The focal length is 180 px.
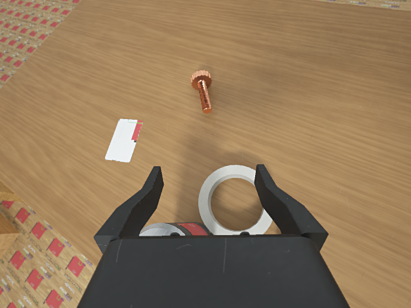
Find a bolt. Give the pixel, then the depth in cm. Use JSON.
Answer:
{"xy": [202, 83], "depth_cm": 32.3}

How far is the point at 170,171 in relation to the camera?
0.305 meters

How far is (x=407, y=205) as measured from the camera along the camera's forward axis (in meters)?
0.226

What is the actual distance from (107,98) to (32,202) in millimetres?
245

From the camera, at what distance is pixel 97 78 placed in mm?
422

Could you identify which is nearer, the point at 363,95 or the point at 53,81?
the point at 363,95

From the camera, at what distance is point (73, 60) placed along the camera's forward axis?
46.4cm

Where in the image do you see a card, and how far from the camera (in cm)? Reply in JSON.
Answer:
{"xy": [123, 140], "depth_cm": 34.5}

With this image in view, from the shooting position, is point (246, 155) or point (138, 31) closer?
point (246, 155)

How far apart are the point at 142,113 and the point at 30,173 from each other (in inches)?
10.11

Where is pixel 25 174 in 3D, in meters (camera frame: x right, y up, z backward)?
(-0.365, -0.042, -0.366)

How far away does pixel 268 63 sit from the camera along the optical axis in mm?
341

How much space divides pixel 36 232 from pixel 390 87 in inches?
74.64

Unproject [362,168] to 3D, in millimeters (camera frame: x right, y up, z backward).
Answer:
(217, -19, -250)

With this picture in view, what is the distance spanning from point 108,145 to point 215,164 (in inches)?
8.43

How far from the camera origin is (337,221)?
235 mm

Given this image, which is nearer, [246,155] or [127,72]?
[246,155]

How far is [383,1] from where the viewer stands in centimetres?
135.2

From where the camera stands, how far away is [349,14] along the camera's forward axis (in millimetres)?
343
